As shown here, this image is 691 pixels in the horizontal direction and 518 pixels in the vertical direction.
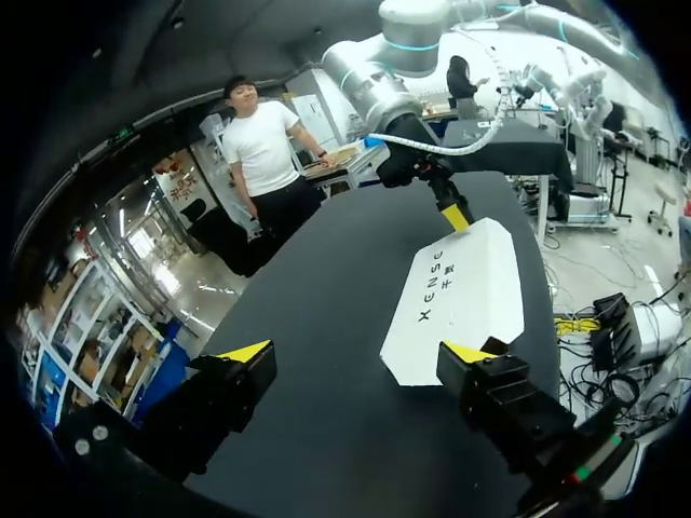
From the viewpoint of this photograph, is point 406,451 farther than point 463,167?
No

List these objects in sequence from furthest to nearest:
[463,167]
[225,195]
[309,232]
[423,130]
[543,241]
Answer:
[225,195], [543,241], [463,167], [309,232], [423,130]

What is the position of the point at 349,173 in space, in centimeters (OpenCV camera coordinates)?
(-4.2, -61.5, 140.4)

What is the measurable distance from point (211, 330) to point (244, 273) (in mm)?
848

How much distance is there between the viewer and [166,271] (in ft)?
10.987

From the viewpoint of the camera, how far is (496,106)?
2.735 metres

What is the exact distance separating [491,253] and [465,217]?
7.8 cm

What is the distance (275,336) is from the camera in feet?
1.367

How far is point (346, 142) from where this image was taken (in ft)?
13.619

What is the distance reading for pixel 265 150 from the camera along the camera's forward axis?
1.196 m

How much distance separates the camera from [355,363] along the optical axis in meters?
0.311

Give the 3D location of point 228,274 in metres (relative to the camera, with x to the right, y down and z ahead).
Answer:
(-1.700, 0.103, 2.705)

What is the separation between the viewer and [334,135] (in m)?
4.016

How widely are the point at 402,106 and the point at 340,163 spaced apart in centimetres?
129.3

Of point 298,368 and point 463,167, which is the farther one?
point 463,167

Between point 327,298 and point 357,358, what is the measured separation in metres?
0.163

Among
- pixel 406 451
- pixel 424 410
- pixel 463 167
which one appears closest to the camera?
pixel 406 451

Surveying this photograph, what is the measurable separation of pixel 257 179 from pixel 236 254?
2.073ft

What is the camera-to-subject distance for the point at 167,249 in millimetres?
3306

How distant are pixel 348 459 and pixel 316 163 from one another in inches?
79.24

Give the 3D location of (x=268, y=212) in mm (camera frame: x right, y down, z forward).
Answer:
(-595, -375, 1441)

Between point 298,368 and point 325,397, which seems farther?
point 298,368

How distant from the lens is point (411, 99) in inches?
10.52
